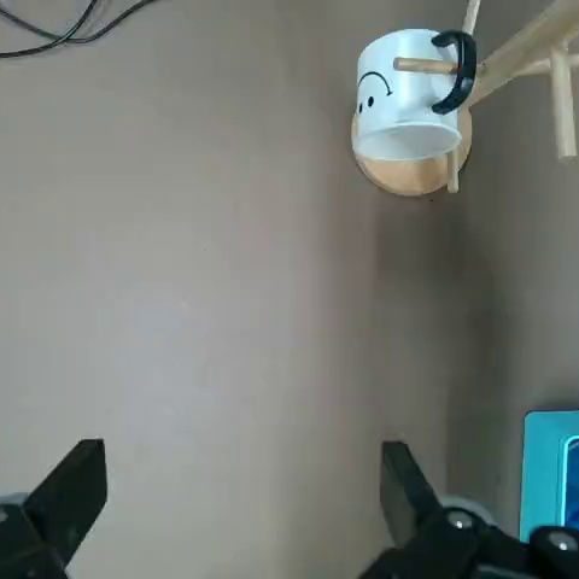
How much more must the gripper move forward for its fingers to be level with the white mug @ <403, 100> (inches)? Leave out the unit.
9.8

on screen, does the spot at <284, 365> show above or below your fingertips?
above

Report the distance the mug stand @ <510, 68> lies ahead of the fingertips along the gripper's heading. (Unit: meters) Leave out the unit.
0.210

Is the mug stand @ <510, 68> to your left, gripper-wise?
no

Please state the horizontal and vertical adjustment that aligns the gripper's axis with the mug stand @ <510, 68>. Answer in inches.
right 7.0, then up 7.6

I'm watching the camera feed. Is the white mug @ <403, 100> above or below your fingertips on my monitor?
above

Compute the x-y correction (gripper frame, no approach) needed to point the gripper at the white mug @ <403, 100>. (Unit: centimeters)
right 11.2, then up 18.0

